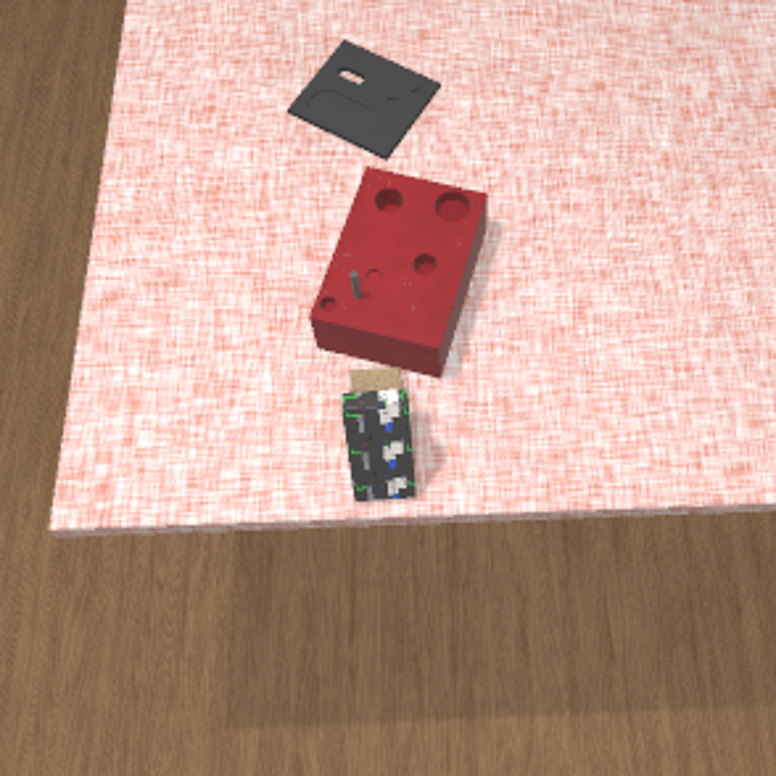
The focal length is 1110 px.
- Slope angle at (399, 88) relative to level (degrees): 1
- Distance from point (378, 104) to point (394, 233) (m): 0.24
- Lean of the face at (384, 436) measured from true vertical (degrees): 20
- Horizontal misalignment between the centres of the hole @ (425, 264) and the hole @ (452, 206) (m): 0.08
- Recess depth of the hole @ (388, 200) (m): 0.03
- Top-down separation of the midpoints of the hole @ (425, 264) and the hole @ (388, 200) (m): 0.09
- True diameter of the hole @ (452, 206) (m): 0.04
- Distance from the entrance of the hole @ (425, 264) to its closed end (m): 0.02
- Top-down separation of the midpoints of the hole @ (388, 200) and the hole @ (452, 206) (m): 0.07
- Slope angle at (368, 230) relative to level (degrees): 0
